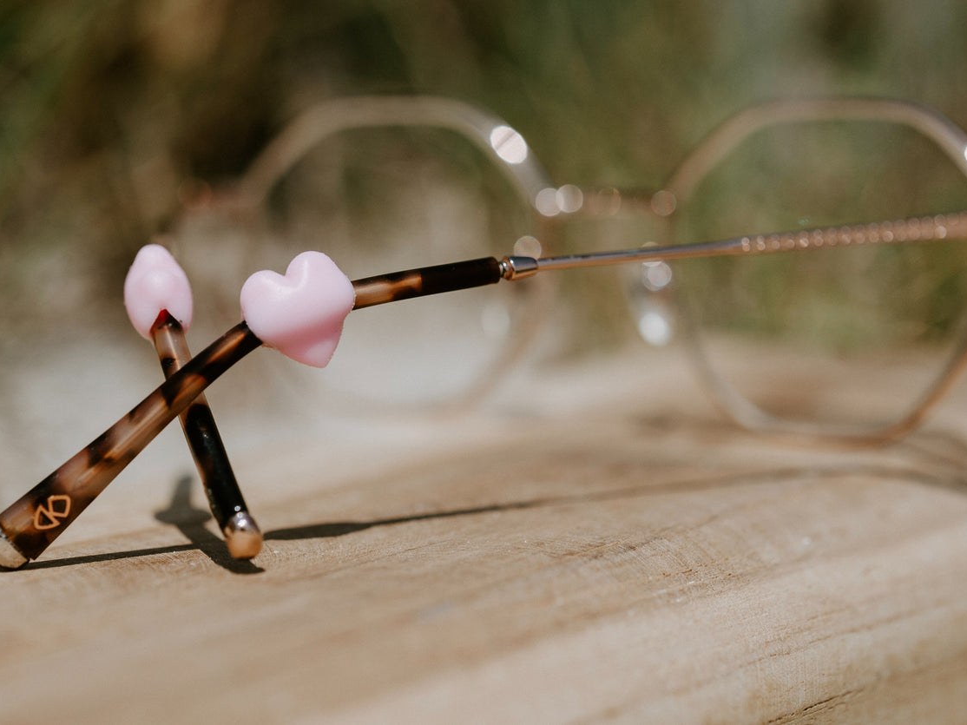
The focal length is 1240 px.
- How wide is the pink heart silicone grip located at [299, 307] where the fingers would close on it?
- Around 1.1 centimeters.
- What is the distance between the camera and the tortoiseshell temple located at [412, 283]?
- Around 12.9 centimeters.
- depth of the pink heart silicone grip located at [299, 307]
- Around 12.4 centimeters.
